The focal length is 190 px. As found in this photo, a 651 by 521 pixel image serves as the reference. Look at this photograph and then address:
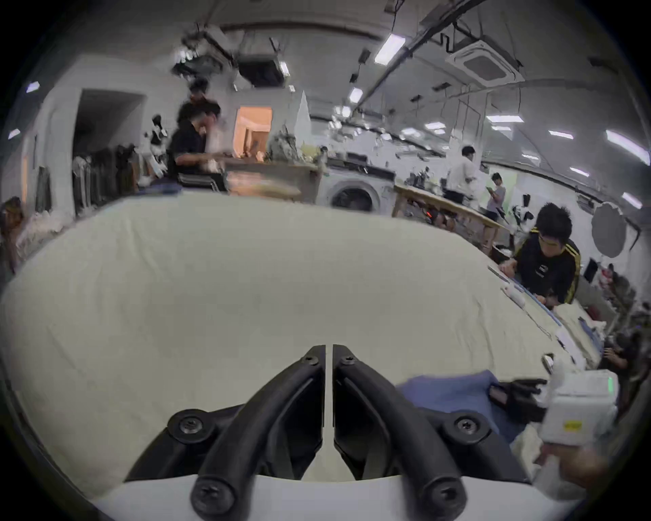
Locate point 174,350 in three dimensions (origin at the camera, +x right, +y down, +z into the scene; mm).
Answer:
(-198, 117, 184)

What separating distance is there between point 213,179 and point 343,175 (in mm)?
1025

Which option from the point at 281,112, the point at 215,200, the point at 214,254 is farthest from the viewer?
the point at 281,112

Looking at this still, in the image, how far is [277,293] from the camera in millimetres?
332

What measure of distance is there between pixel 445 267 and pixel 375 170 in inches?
42.01

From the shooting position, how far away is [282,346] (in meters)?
0.243

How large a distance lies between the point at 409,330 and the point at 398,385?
0.116m

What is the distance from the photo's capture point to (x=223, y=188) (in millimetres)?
1361

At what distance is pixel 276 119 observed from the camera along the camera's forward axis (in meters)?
4.869

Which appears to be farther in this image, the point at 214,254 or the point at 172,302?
the point at 214,254

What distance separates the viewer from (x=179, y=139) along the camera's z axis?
1.043m

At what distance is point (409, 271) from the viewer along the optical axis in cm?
50.8

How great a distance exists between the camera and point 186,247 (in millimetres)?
383

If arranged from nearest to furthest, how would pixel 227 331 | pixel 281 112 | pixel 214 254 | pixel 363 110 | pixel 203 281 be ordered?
pixel 227 331, pixel 203 281, pixel 214 254, pixel 281 112, pixel 363 110

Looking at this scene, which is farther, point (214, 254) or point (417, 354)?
point (214, 254)

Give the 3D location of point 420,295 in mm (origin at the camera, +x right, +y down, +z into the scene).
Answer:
(220, 81, 412)

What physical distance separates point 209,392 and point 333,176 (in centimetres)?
145.8

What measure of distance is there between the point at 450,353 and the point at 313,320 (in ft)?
0.830

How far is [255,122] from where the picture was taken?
16.119ft

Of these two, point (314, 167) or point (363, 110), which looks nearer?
point (314, 167)

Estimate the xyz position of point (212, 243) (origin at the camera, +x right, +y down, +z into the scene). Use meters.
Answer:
(-0.281, -0.043, 0.424)

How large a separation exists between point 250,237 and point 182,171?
1366 millimetres

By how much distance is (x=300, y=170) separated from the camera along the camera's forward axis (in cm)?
144.9
